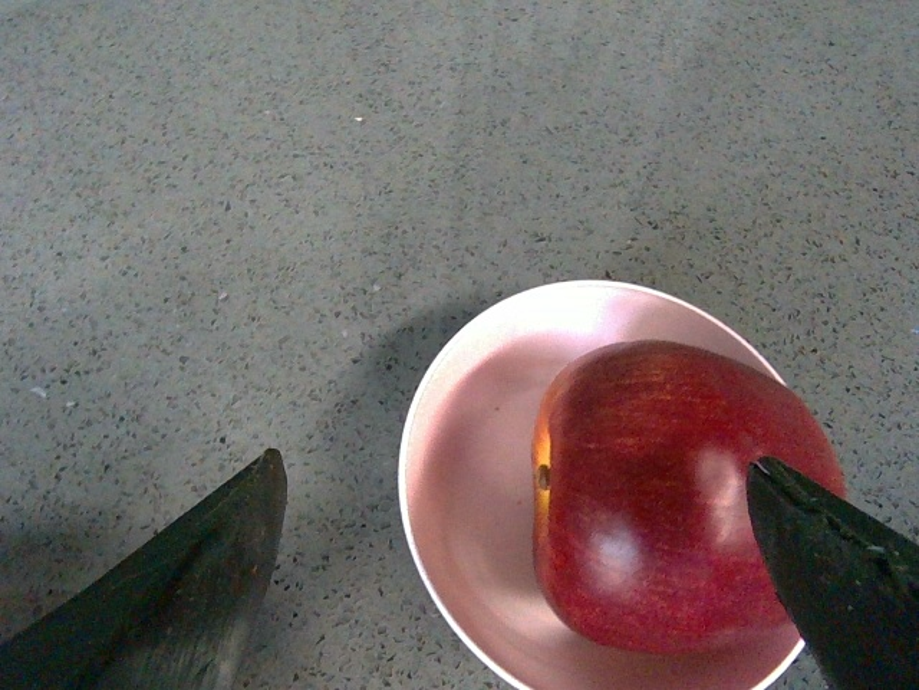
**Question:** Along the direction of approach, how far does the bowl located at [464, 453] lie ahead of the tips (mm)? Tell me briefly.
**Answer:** 75 millimeters ahead.

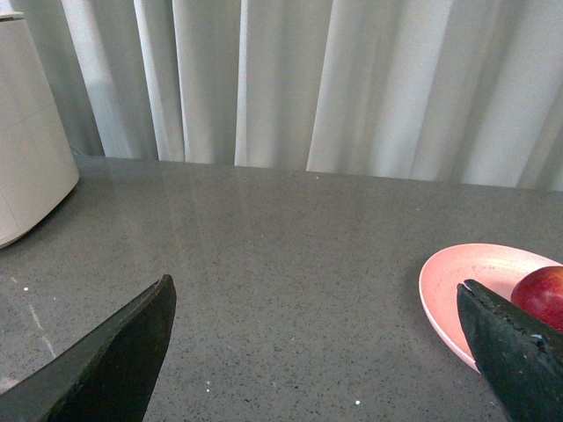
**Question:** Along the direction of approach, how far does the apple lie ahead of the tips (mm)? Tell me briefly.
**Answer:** 187 millimeters ahead.

